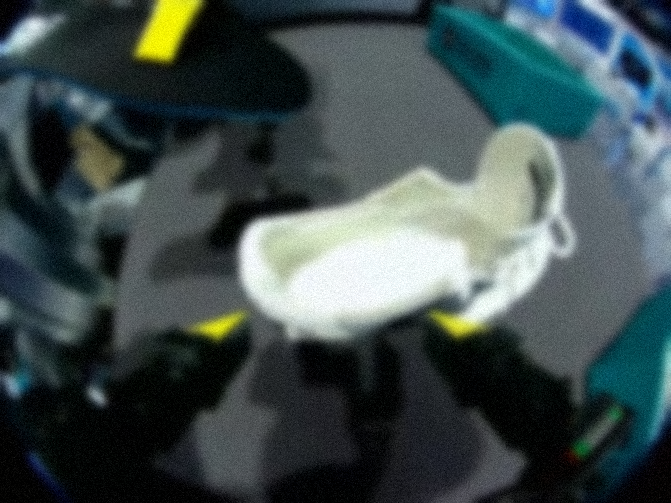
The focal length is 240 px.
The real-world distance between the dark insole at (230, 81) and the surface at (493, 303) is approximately 241mm.
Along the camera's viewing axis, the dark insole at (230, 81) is 94mm out.
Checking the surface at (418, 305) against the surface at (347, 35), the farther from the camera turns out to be the surface at (347, 35).
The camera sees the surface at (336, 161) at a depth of 291mm.
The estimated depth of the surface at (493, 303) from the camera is 172mm.
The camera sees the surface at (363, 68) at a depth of 393mm.
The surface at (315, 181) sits 280mm from the camera.
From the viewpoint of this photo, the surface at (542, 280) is 213mm away.
